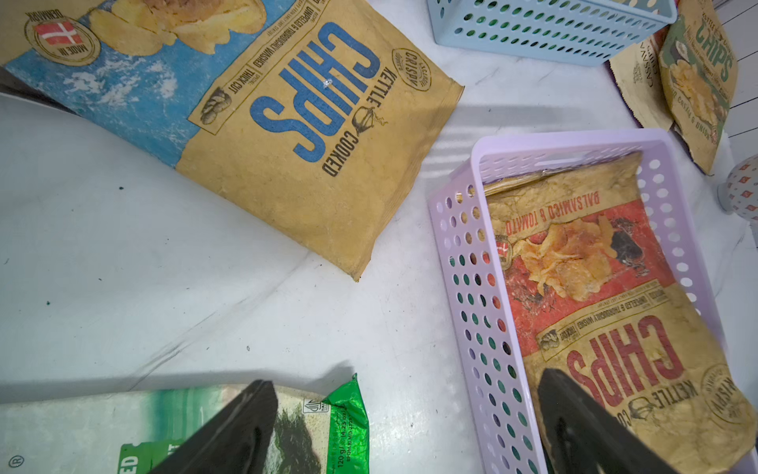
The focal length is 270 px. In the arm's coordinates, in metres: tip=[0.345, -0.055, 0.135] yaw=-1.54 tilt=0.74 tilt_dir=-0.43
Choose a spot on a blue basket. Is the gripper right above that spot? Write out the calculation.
Blue basket: pixel (572, 32)
Spot straight below the gripper: (333, 336)
Offset right in the picture: about 0.233 m
Offset up in the picture: about 0.287 m
Picture right, in the arm's axes = (cos(yaw), sin(yaw)) = (cos(-1.54), sin(-1.54)) = (0.031, -1.000)
Picture up, in the arm's axes = (-sin(yaw), cos(yaw)) = (1.000, 0.031)
Move = offset right * picture right + offset up * picture up = 0.233 * (0.031, -1.000) + 0.287 * (1.000, 0.031) = (0.294, -0.224) m
Goal = tip + move = (0.345, -0.055) + (0.294, -0.224) = (0.639, -0.279) m
Distance to move = sqrt(0.294^2 + (-0.224)^2) = 0.370 m
Lined up (within 0.02 m)? 0.370 >= 0.02, so no
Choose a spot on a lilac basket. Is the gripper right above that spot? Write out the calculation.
Lilac basket: pixel (503, 157)
Spot straight below the gripper: (333, 336)
Offset right in the picture: about 0.102 m
Offset up in the picture: about 0.119 m
Picture right, in the arm's axes = (cos(yaw), sin(yaw)) = (cos(-1.54), sin(-1.54)) = (0.031, -1.000)
Picture up, in the arm's axes = (-sin(yaw), cos(yaw)) = (1.000, 0.031)
Move = offset right * picture right + offset up * picture up = 0.102 * (0.031, -1.000) + 0.119 * (1.000, 0.031) = (0.122, -0.098) m
Goal = tip + move = (0.345, -0.055) + (0.122, -0.098) = (0.467, -0.153) m
Distance to move = sqrt(0.122^2 + (-0.098)^2) = 0.156 m
Lined up (within 0.02 m)? 0.156 >= 0.02, so no
